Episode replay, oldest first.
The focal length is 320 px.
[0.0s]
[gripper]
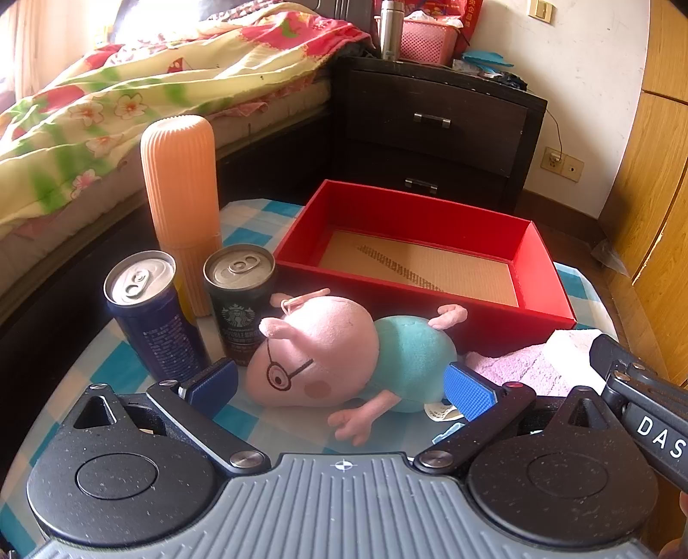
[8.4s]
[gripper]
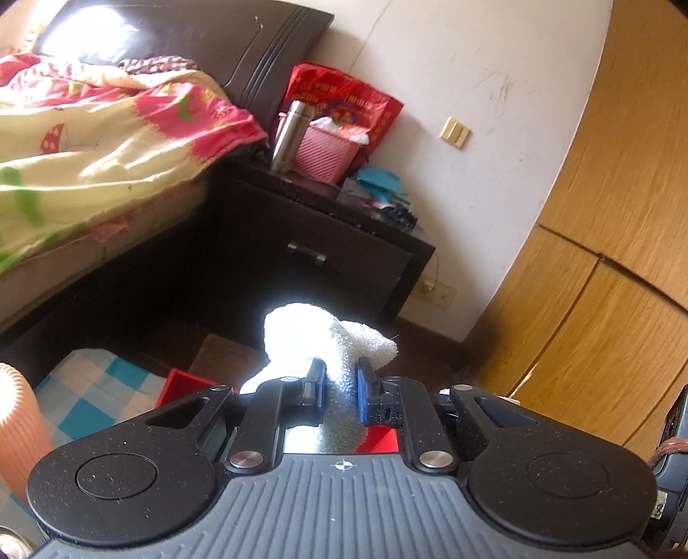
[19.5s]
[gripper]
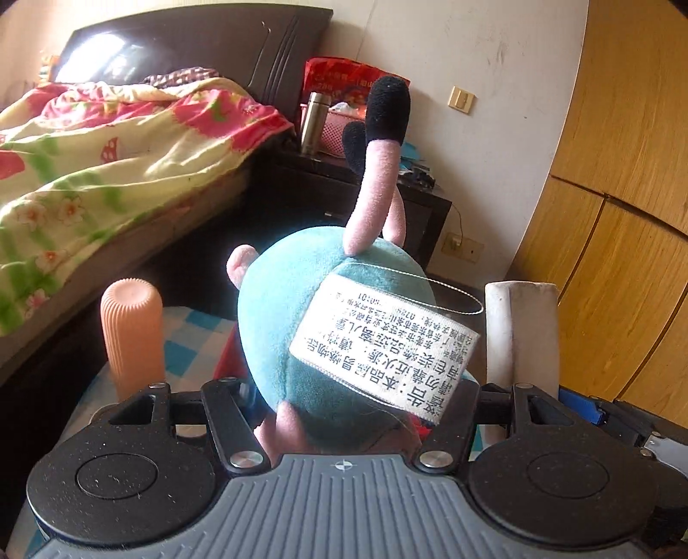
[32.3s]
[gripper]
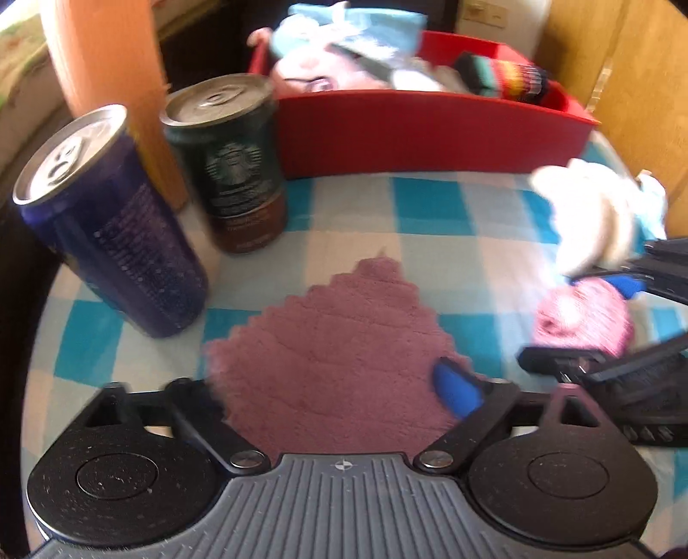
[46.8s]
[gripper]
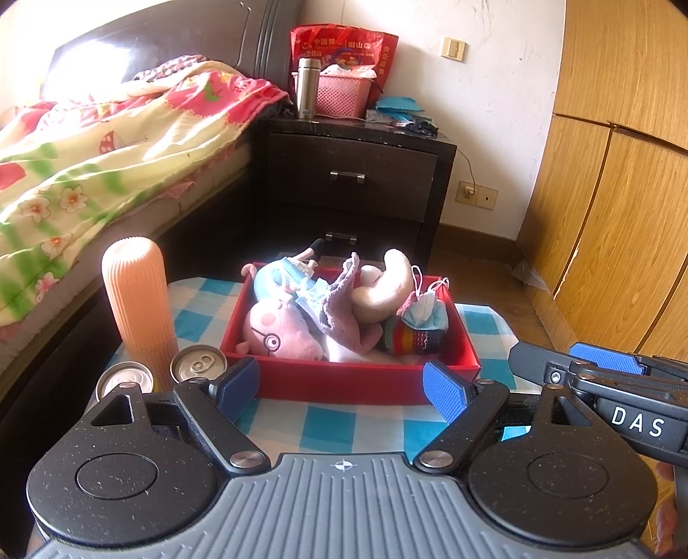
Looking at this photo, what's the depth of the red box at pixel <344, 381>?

13.0 in

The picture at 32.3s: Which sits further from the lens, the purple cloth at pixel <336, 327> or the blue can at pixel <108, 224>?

The purple cloth

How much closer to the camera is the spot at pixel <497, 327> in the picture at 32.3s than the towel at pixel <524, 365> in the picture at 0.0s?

1.5 in

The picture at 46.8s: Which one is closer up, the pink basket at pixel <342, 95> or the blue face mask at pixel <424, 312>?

The blue face mask

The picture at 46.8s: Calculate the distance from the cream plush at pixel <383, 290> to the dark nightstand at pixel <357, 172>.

22.6 in

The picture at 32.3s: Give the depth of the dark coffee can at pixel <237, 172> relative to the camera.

5.3 in

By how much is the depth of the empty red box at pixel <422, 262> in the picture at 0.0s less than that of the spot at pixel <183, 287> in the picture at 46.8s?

4.1 in

